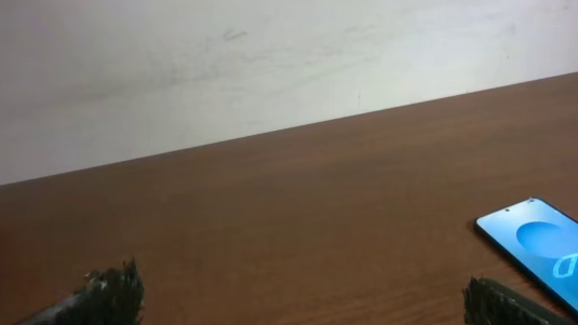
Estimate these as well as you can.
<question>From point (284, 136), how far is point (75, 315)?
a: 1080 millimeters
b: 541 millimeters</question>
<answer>b: 541 millimeters</answer>
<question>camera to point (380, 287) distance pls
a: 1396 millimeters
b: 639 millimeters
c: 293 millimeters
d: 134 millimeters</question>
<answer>c: 293 millimeters</answer>
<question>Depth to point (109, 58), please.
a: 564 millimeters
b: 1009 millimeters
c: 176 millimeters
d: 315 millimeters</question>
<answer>a: 564 millimeters</answer>
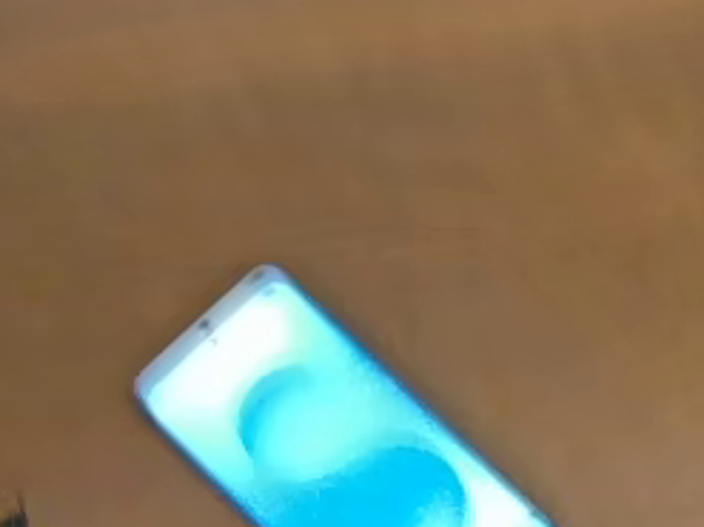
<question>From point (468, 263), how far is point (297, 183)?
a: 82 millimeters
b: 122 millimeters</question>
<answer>a: 82 millimeters</answer>
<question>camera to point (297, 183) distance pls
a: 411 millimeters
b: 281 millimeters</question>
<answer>a: 411 millimeters</answer>
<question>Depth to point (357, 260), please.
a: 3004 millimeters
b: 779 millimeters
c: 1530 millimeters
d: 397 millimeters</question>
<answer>d: 397 millimeters</answer>
